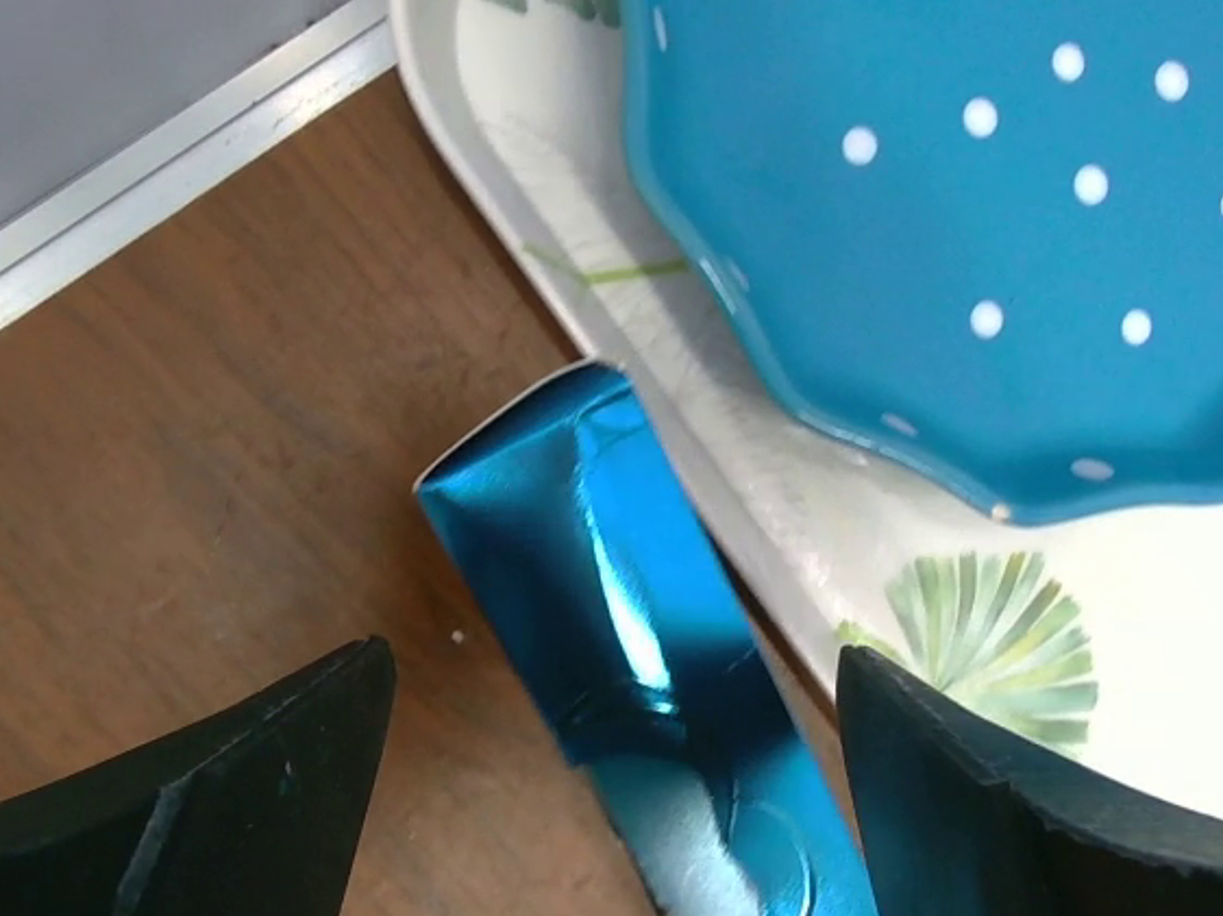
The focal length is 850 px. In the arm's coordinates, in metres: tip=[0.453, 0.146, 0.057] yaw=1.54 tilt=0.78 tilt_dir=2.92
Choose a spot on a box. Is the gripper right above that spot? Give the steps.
Box: pixel (664, 825)
Going straight down, the gripper lands at: (611, 664)
Gap right in the image: about 0.009 m
Gap up in the image: about -0.027 m
Image right, in the arm's axes = (cos(yaw), sin(yaw)) = (cos(1.54), sin(1.54)) = (0.031, 1.000)
Image up, in the arm's axes = (-sin(yaw), cos(yaw)) = (-1.000, 0.031)
Move = gap right * image right + gap up * image up = 0.009 * (0.031, 1.000) + (-0.027) * (-1.000, 0.031) = (0.027, 0.008) m
New position = tip + move = (0.453, 0.146) + (0.027, 0.008) = (0.480, 0.154) m
Length of the move = sqrt(0.027^2 + 0.008^2) = 0.028 m
Lined up (within 0.02 m)? 0.028 >= 0.02, so no
